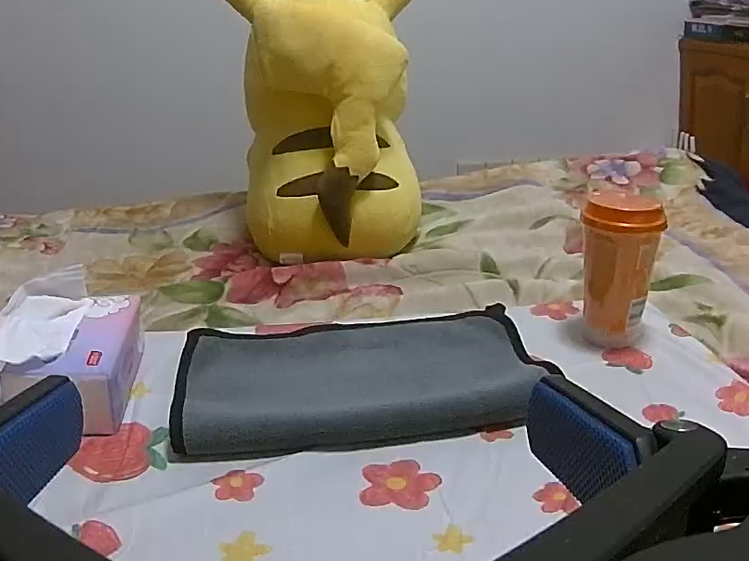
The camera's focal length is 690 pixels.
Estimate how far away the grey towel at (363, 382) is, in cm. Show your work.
True span ≈ 28.9 cm
Edges: (174, 397), (541, 368)
Apparent span = √((541 - 174)² + (397 - 368)²) = 368 px
Distance = focal length · true span / apparent span = 690 · 28.9 / 368 = 54.2 cm
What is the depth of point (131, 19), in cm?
174.5
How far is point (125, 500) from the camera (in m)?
0.42
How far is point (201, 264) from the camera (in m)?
0.92
